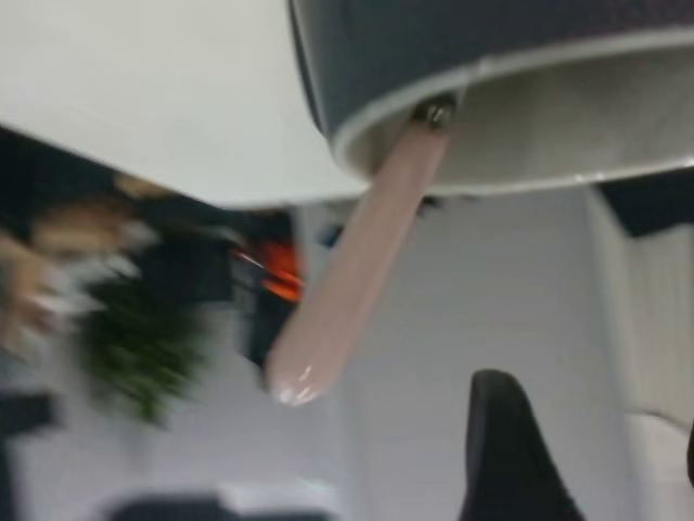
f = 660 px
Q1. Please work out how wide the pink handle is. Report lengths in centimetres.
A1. 1.1 centimeters

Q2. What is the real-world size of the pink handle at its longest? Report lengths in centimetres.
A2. 6.1 centimeters

